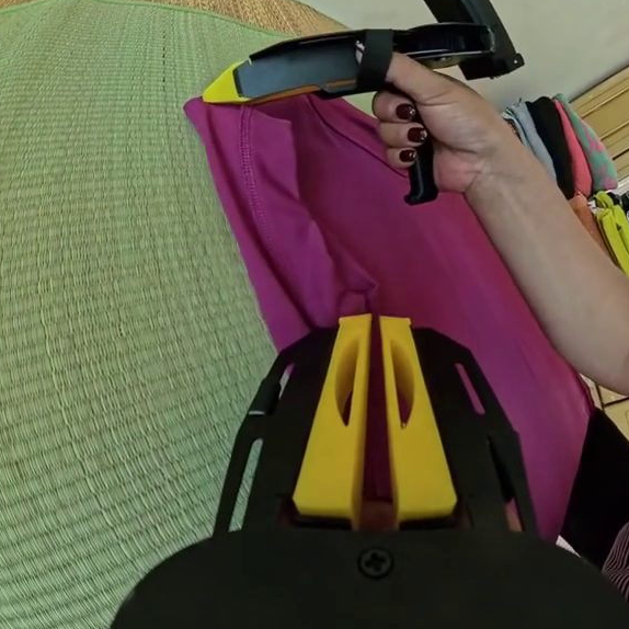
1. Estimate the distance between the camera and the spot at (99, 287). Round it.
6 inches
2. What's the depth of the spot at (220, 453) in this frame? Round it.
6 inches
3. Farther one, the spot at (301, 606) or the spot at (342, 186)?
the spot at (342, 186)
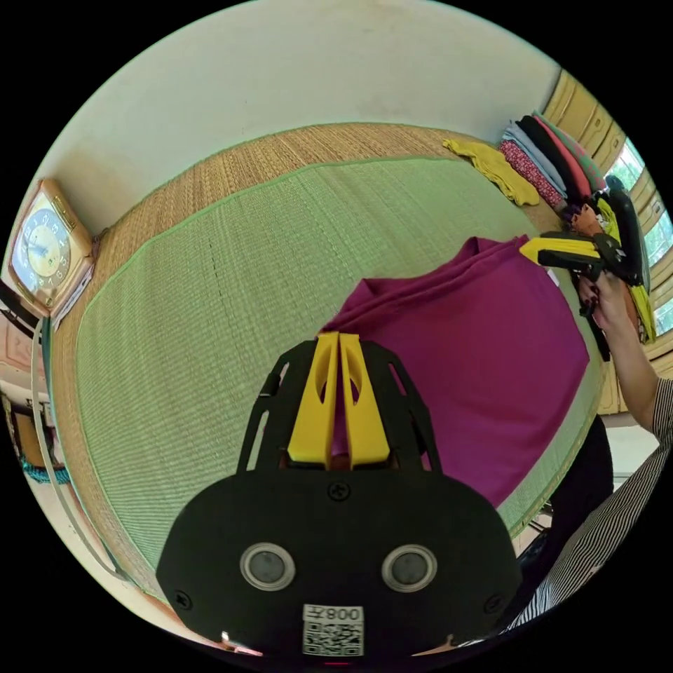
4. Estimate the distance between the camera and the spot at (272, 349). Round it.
9 inches
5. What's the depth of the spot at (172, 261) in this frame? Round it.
10 inches
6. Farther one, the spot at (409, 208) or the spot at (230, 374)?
the spot at (409, 208)
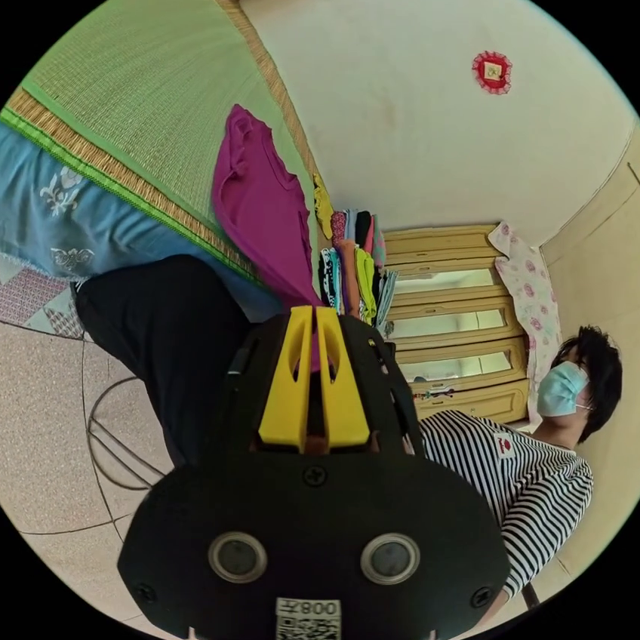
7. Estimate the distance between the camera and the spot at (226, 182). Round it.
13 inches
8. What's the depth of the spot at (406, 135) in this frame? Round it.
38 inches
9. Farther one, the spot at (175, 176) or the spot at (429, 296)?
the spot at (429, 296)
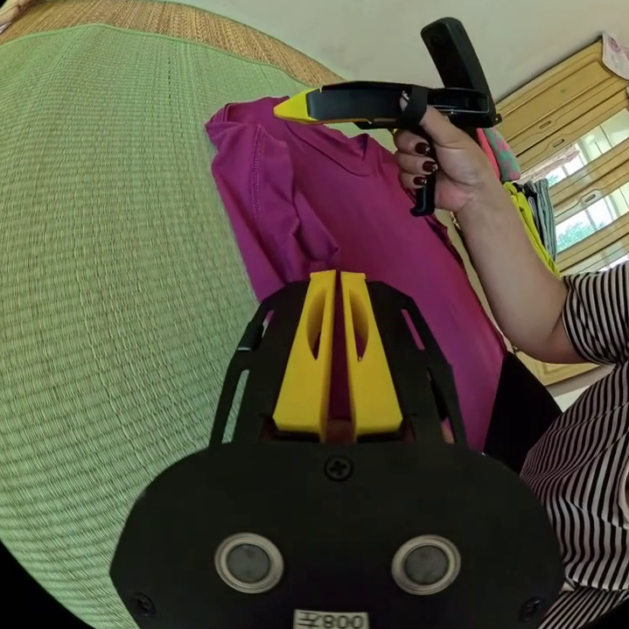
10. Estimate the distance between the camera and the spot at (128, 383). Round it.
5 inches
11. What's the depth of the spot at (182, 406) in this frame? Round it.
5 inches
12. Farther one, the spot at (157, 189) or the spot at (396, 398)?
the spot at (157, 189)
